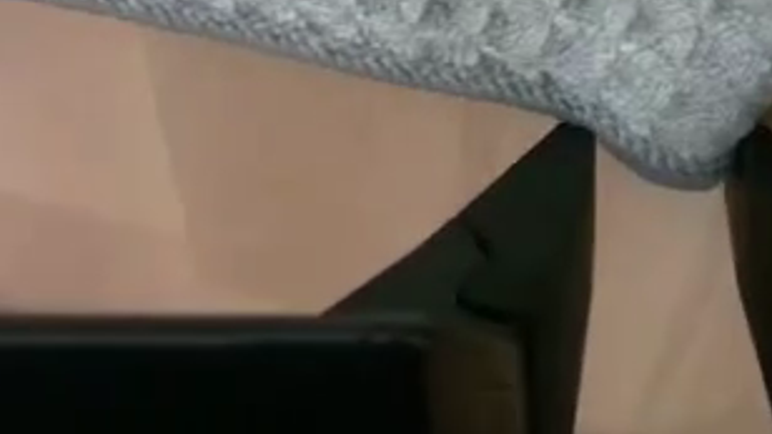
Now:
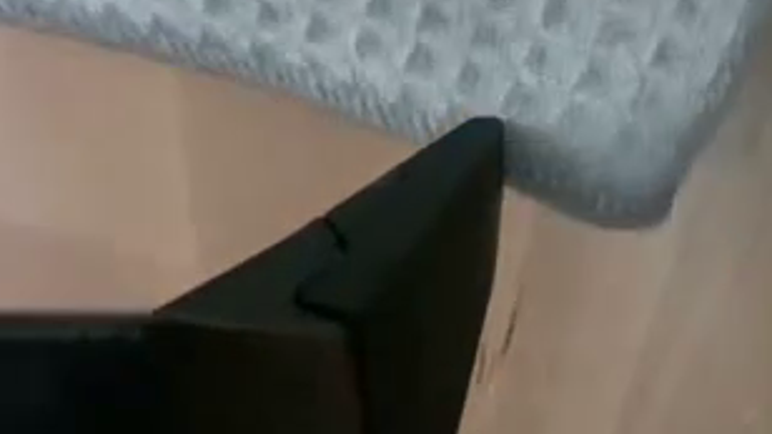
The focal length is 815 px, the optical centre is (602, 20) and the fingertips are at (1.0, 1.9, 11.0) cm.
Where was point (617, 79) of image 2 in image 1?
[669, 32]
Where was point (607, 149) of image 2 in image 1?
[660, 106]
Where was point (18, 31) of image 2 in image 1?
out of view
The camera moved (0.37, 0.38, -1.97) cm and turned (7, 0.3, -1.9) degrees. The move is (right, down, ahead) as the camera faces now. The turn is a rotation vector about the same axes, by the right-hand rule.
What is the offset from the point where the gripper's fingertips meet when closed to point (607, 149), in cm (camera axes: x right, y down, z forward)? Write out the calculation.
Match in image 1: (660, 106)
Lens distortion: small
Without the rotation = (660, 106) rotated by (-7, -0.3, 1.9) degrees = (652, 210)
Parallax in y = 210 − 149 = 61 px
Pixels from centre = 210 − 20 = 190 px
Depth = (focal length × move down − pixels from centre × move ahead) ÷ parallax = (815 × 0.38 − 190 × (-1.97)) ÷ 61 = (309.7 − (-374.3)) ÷ 61 = 684 ÷ 61 = 11.2 cm
Right of the camera = (x − centre x) × depth ÷ focal length = (607 − 602) × 11.2 ÷ 815 = 0.1 cm
Down from the camera = (y − centre y) × depth ÷ focal length = (149 − 20) × 11.2 ÷ 815 = 1.8 cm
Offset = (right, down, depth) − fingertips = (0.1, 1.8, 11.2) − (1.0, 1.9, 11.0) = (-0.9, -0.1, 0.2) cm
Is that point where the fingertips would close? yes
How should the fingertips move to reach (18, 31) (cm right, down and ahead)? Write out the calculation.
Match in image 1: out of view, so can't triangulate
Depth ≈ 13.0 cm
Right of the camera = (x − centre x) × depth ÷ focal length = (18 − 602) × 13.0 ÷ 815 = -9.3 cm
Down from the camera = (y − centre y) × depth ÷ focal length = (31 − 20) × 13.0 ÷ 815 = 0.2 cm
Offset = (right, down, depth) − fingertips = (-9.3, 0.2, 13.0) − (1.0, 1.9, 11.0) = (-10.3, -1.7, 2.0) cm
Is that point where the fingertips would close? no
